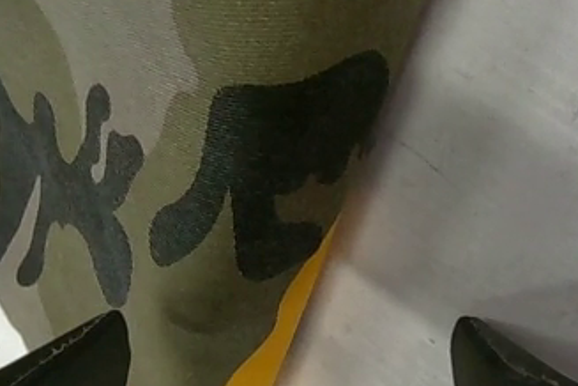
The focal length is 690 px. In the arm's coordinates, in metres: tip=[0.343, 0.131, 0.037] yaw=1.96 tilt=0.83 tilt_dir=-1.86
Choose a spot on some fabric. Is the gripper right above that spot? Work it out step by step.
Fabric: pixel (131, 32)
Where the gripper would land: (358, 295)
Error right in the picture ≈ -0.028 m
Error up in the picture ≈ 0.062 m
Picture right, in the arm's axes = (cos(yaw), sin(yaw)) = (cos(1.96), sin(1.96)) = (-0.379, 0.925)
Picture up, in the arm's axes = (-sin(yaw), cos(yaw)) = (-0.925, -0.379)
Move = error right · picture right + error up · picture up = -0.028 · (-0.379, 0.925) + 0.062 · (-0.925, -0.379) = (-0.047, -0.049) m
Target = tip + move = (0.343, 0.131) + (-0.047, -0.049) = (0.296, 0.082) m
Distance to move = √((-0.047)² + (-0.049)²) = 0.068 m
Lined up (within 0.02 m)? 0.068 ≥ 0.02, so no
